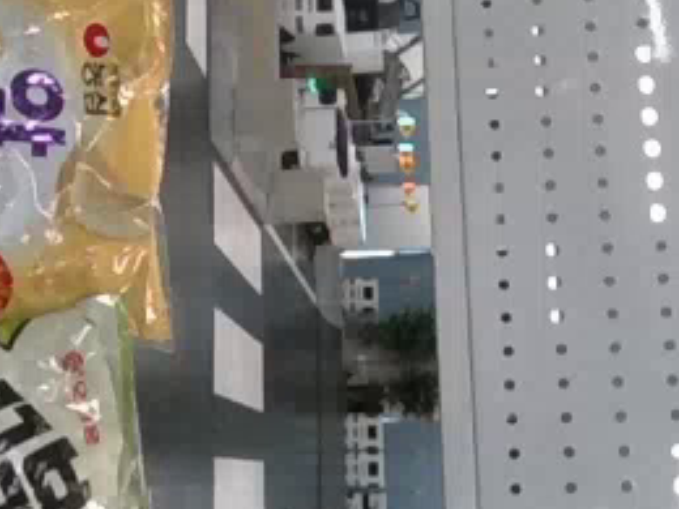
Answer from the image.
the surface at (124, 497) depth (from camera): 18.8 inches
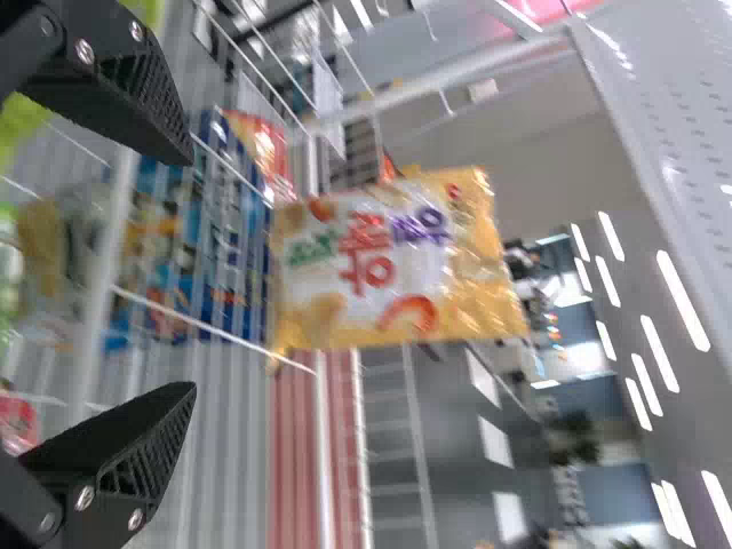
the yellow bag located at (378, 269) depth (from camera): 15.5 inches
